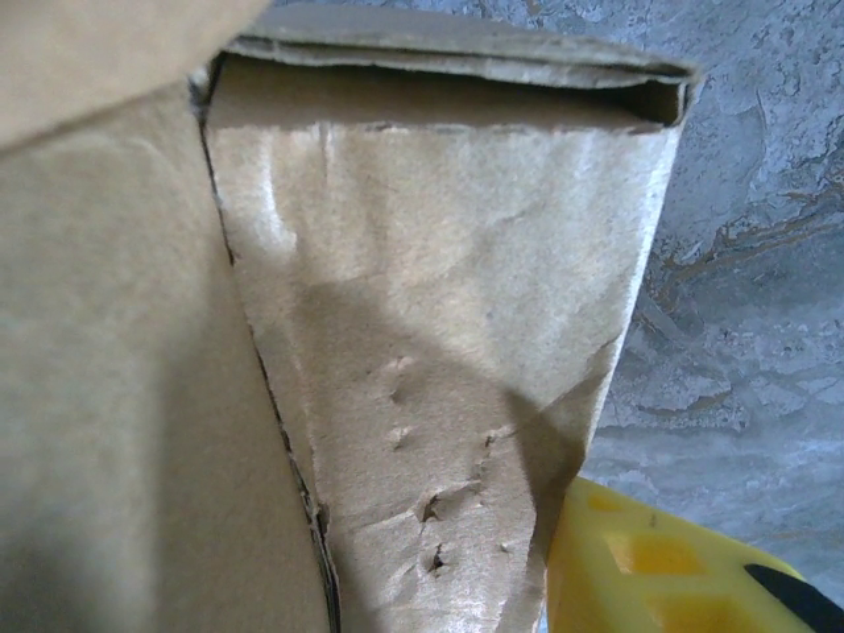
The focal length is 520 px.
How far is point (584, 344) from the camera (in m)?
0.071
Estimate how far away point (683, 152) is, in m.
0.198
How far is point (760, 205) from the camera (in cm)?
19.2
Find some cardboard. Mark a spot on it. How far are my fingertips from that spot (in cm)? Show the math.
Where the fingertips would meet: at (429, 512), depth: about 9.3 cm
Cardboard: at (441, 185), depth: about 5.5 cm
Ahead = object depth - fingertip depth = 5.5 - 9.3 = -3.8 cm
Right of the fingertips: about 0.1 cm
Down from the fingertips: about -5.0 cm
Straight-line distance = sqrt(ahead^2 + right^2 + down^2) = sqrt((-3.8)^2 + 0.1^2 + (-5.0)^2) = 6.3 cm
